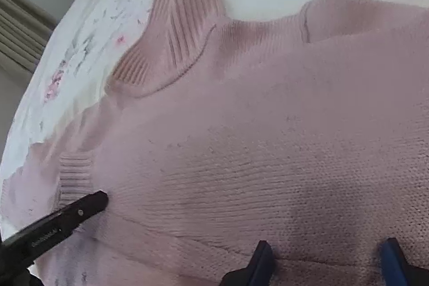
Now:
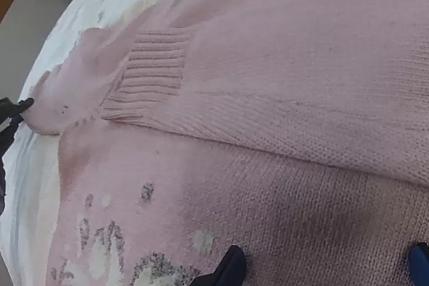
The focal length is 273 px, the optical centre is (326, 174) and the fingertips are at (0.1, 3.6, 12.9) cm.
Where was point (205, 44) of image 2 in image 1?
[99, 169]
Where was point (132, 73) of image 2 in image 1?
[64, 190]
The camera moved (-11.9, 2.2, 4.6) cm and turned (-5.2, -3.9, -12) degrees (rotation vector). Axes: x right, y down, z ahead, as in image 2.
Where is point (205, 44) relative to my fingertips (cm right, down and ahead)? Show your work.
Match in image 1: (99, 169)
Lens distortion: too large to triangulate
Depth ~ 16.5 cm
Right of the camera ~ -8.7 cm
Down from the camera ~ -9.3 cm
Offset = (right, down, depth) - fingertips = (-8.7, -9.3, 16.5) - (0.1, 3.6, 12.9) = (-8.8, -12.9, 3.6) cm
Between the fingers? no
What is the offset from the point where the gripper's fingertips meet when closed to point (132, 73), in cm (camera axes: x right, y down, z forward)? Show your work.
Match in image 1: (64, 190)
Lens distortion: too large to triangulate
Depth ~ 18.4 cm
Right of the camera ~ -17.3 cm
Down from the camera ~ -9.0 cm
Offset = (right, down, depth) - fingertips = (-17.3, -9.0, 18.4) - (0.1, 3.6, 12.9) = (-17.4, -12.6, 5.5) cm
Between the fingers? no
